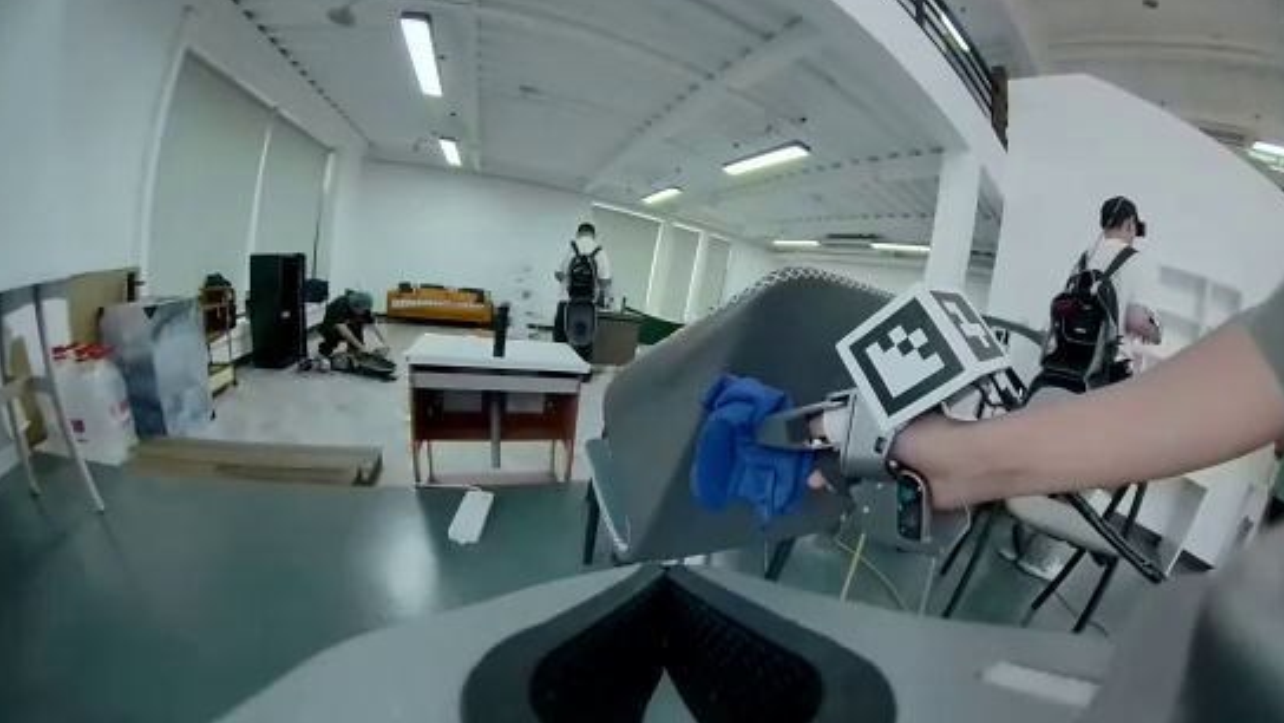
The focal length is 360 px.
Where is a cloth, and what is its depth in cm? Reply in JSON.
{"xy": [739, 454], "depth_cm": 34.0}
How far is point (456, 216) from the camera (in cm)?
444.3
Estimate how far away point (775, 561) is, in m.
0.711
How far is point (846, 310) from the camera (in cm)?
32.1
